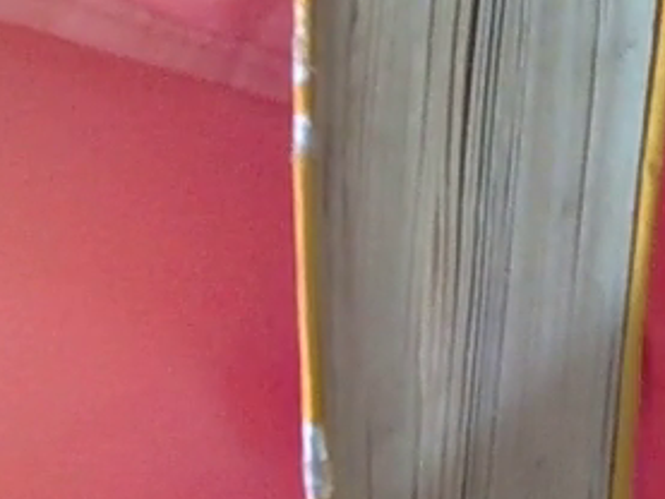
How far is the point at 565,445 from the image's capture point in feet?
0.188

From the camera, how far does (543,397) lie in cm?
5.8

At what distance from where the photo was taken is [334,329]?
57mm

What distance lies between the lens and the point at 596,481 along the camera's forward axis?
5.7 cm

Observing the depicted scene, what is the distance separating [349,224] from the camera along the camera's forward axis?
57 mm

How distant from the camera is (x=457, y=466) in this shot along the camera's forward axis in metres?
0.057

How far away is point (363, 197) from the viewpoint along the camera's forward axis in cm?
5.7
